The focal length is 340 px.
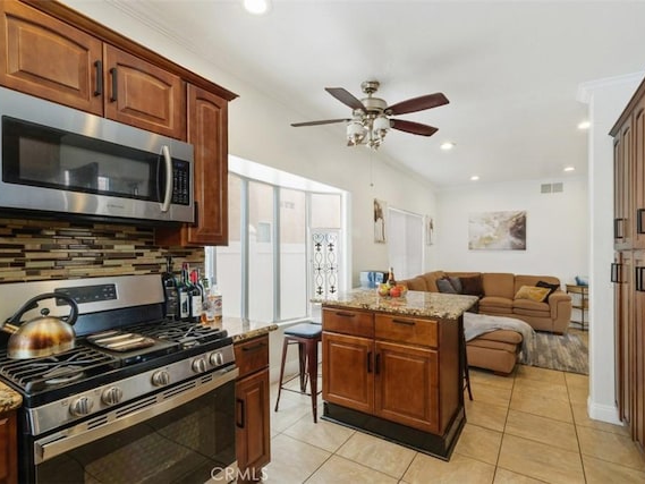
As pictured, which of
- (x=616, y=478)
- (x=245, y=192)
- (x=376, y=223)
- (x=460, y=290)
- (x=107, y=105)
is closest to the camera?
(x=107, y=105)

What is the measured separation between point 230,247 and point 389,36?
2.20 m

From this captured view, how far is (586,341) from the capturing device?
4853mm

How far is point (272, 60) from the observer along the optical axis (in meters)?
2.47

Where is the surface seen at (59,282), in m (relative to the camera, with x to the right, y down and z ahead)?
(-1.22, 0.19, 1.63)

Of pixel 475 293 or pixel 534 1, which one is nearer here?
pixel 534 1

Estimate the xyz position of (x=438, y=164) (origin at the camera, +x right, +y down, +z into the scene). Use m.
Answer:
(1.86, -1.24, 5.49)

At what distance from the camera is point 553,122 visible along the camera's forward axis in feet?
11.8

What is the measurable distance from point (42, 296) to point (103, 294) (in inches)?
12.5

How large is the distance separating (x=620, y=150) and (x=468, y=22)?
1.41m

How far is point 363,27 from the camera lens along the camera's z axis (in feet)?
6.83

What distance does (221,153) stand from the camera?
2.13 meters

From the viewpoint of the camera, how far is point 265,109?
297 centimetres

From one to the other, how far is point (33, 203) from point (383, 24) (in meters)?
1.99

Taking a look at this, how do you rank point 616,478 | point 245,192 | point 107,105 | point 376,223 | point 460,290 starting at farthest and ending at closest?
1. point 460,290
2. point 376,223
3. point 245,192
4. point 616,478
5. point 107,105

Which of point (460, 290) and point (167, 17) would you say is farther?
point (460, 290)

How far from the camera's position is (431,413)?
7.19 feet

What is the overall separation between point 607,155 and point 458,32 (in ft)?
5.21

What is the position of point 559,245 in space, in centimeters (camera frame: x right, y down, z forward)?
(446, 7, 638)

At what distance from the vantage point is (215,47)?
91.4 inches

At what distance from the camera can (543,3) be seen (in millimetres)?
1851

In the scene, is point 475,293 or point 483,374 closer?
point 483,374

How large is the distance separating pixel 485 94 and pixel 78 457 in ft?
11.4
